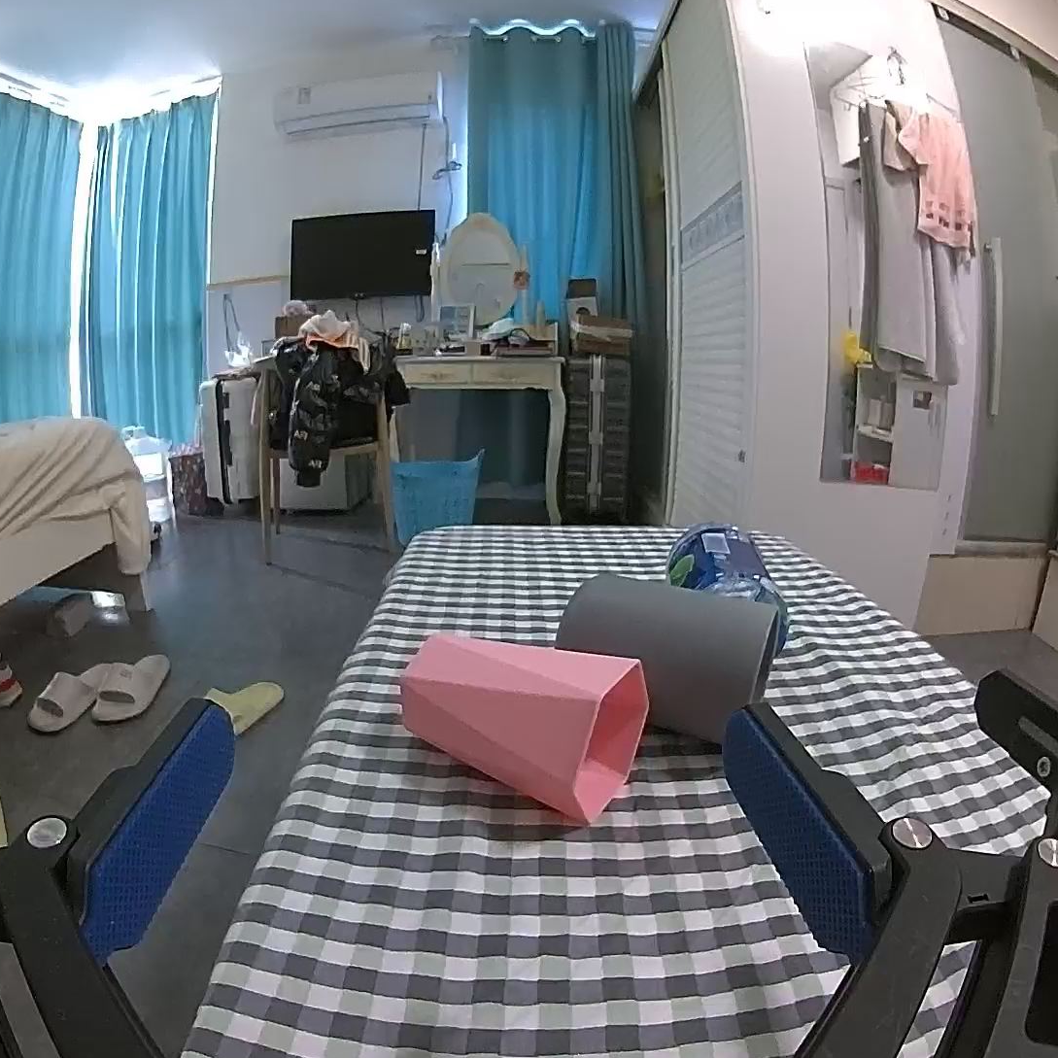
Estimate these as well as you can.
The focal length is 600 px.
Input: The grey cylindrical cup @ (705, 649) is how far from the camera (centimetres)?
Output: Maybe 24.7 cm.
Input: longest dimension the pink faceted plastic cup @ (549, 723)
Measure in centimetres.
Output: Roughly 10.6 cm at its longest.
